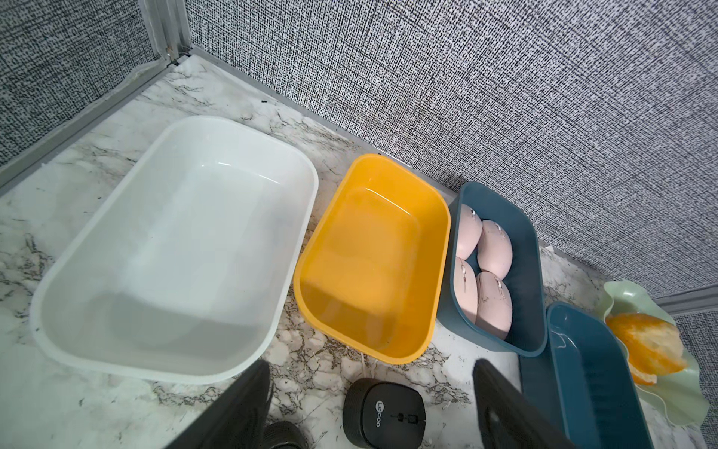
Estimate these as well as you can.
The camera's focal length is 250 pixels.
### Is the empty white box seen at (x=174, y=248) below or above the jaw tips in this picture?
Above

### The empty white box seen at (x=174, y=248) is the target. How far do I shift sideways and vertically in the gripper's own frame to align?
Left 20.7 centimeters / down 5.1 centimeters

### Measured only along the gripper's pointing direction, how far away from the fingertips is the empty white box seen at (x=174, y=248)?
About 16.8 centimeters

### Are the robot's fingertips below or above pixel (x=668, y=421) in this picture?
Above

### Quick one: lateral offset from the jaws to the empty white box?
Left 20.7 centimeters

